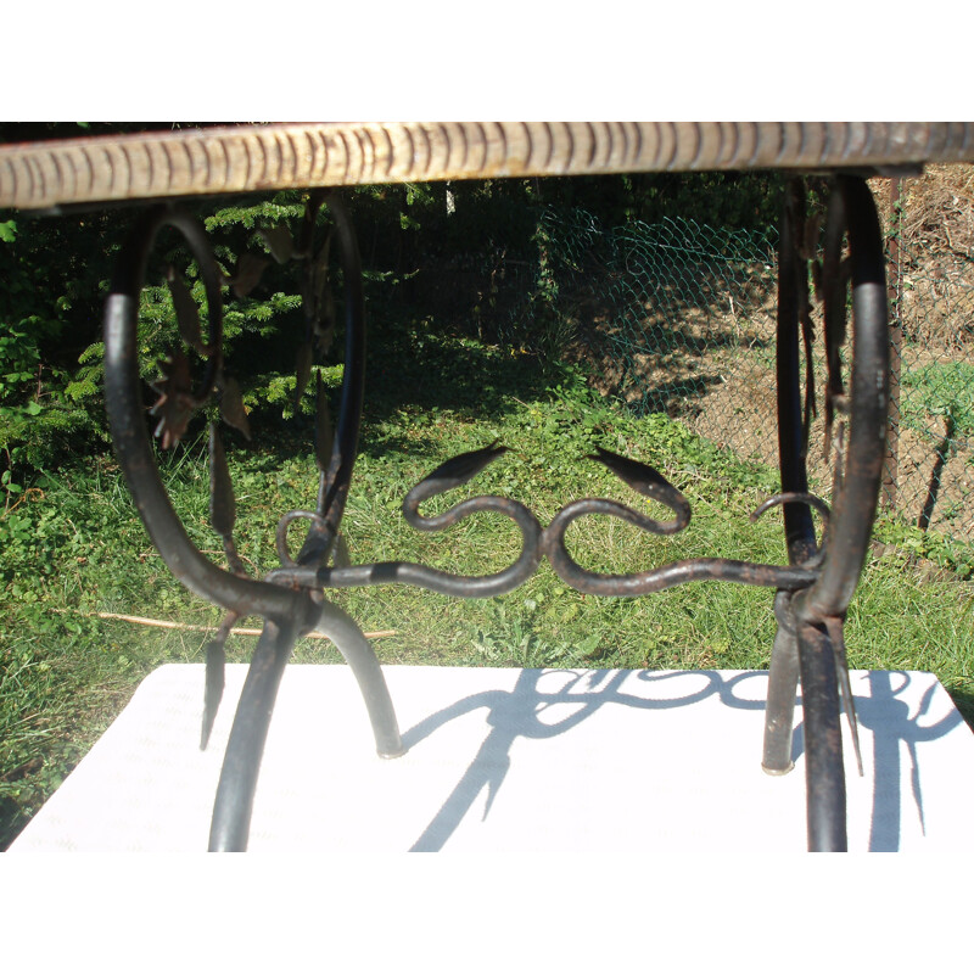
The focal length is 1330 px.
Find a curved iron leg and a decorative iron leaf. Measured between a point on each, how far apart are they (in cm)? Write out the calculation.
Curved iron leg: at (248, 742), depth ≈ 98.2 cm
Decorative iron leaf: at (220, 487), depth ≈ 104.2 cm
Difference across the image ≈ 19.1 cm
Depth difference = 104.2 - 98.2 = 6.0 cm
Straight-line distance = √(difference across the image² + depth difference²) = √(19.1² + 6.0²) = 20.0 cm
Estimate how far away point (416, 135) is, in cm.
77.9
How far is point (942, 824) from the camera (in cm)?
116.4
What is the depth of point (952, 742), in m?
1.26
